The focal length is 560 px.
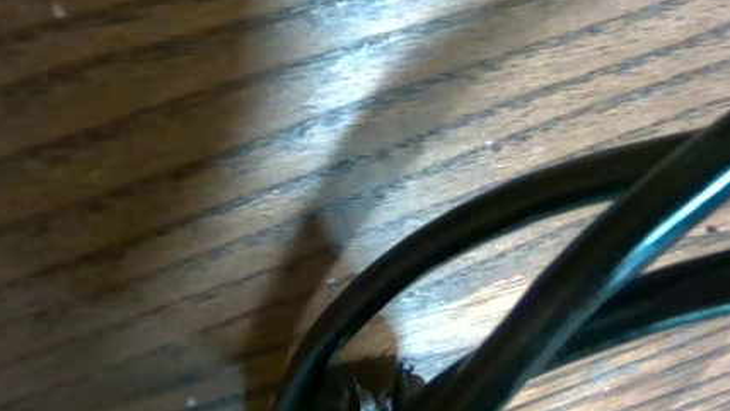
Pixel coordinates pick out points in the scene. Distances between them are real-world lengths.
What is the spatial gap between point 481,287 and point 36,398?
0.233ft

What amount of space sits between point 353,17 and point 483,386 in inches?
1.91

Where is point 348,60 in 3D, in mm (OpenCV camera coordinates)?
(-2, -20, 75)

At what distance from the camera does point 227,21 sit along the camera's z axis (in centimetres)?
6.9

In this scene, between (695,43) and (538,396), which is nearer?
(695,43)

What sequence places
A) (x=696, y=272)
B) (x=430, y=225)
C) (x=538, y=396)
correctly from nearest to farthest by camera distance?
(x=696, y=272), (x=430, y=225), (x=538, y=396)

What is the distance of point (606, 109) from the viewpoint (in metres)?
0.092

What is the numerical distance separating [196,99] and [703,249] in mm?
104

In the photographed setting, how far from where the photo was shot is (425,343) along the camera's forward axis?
9.9cm

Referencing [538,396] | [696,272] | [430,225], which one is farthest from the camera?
[538,396]

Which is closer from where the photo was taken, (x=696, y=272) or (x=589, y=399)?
(x=696, y=272)

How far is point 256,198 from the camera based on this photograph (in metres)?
0.078

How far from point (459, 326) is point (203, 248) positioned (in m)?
0.048

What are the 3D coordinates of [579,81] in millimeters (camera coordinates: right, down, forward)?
(34, -20, 88)

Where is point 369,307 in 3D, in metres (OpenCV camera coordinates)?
(0.001, 0.016, 0.085)

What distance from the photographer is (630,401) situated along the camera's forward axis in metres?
0.125

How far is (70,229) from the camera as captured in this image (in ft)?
0.236

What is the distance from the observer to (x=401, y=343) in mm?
97

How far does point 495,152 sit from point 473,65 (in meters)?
0.015

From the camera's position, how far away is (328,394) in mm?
83

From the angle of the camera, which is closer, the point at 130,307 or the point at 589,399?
the point at 130,307

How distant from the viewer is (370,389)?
0.320 ft

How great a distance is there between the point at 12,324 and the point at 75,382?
0.49 inches
